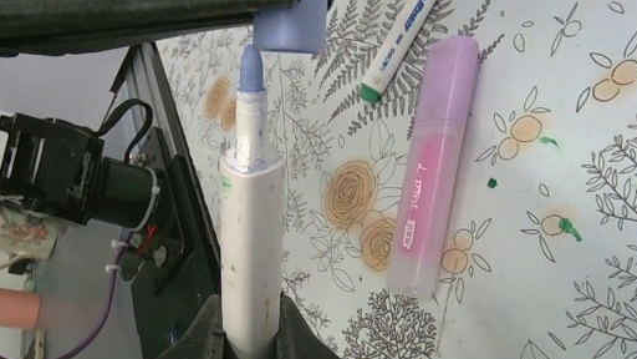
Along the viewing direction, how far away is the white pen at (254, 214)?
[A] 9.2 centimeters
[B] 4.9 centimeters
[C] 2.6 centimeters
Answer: A
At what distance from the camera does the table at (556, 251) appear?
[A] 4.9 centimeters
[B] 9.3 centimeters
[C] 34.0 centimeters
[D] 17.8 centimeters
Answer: D
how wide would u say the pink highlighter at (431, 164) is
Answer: 2.1 centimeters
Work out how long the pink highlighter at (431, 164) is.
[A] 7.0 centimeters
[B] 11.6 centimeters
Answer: B
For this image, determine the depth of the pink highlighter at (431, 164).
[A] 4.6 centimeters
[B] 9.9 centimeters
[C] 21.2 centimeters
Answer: C
